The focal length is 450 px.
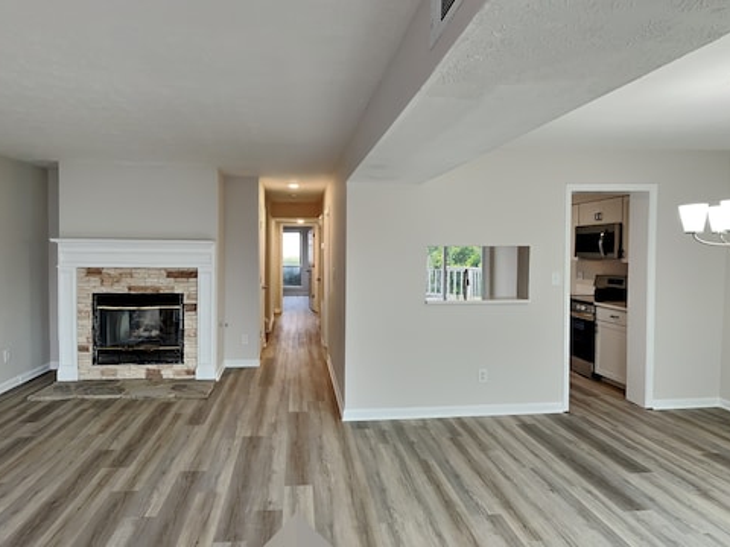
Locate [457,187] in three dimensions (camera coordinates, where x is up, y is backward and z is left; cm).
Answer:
(76, -410, -80)

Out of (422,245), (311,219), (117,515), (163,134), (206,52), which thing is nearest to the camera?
(206,52)

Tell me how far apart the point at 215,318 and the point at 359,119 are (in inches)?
116

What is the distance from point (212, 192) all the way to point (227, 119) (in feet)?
6.59

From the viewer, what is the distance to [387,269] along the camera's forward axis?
406cm

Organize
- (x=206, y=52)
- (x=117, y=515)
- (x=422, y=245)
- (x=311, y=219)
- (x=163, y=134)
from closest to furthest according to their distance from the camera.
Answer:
(x=206, y=52) → (x=117, y=515) → (x=163, y=134) → (x=422, y=245) → (x=311, y=219)

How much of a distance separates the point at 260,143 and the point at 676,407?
4.50 m

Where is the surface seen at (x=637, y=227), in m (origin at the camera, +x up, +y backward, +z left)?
(0.44, -4.51, -2.58)

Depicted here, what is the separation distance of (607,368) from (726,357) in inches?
39.1

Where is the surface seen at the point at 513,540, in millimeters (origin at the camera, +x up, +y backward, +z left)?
(-1347, -2350, -741)

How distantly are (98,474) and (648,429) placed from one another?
4.23 metres

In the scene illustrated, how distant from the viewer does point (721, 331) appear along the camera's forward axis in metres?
4.50

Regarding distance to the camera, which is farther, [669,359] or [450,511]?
[669,359]

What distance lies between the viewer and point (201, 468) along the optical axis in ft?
9.71

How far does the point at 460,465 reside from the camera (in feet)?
10.4

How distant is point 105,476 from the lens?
2796 mm

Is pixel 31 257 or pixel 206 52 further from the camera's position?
pixel 31 257

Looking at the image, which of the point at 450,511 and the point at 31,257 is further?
the point at 31,257

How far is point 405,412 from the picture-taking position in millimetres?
4083

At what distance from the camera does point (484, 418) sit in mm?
4107

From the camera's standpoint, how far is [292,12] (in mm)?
1688

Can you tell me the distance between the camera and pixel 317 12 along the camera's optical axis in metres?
1.69

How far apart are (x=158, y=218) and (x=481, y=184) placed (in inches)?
133
